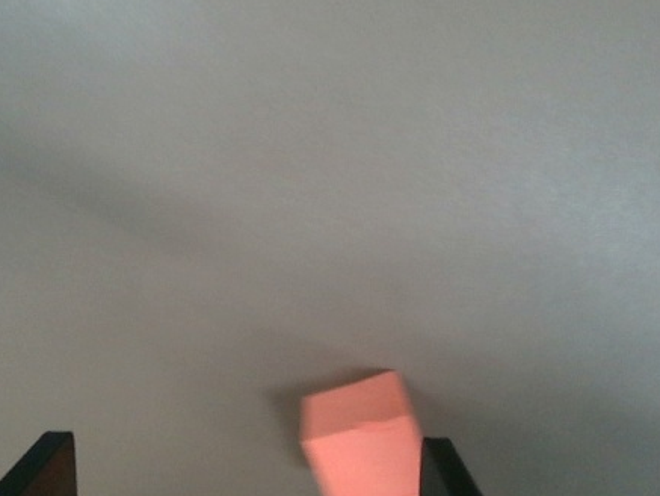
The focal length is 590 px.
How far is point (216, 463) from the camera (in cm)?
40.3
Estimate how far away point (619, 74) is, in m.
0.340
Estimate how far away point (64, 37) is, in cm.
35.1
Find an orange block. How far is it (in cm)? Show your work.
Pixel: (360, 427)
Endpoints: (311, 465), (419, 432)
Apparent size = sqrt((419 - 311)^2 + (465 - 432)^2) = 113 px
Physical size: about 6.5 cm
Distance = focal length * physical size / apparent size = 590 * 6.5 / 113 = 33.9 cm
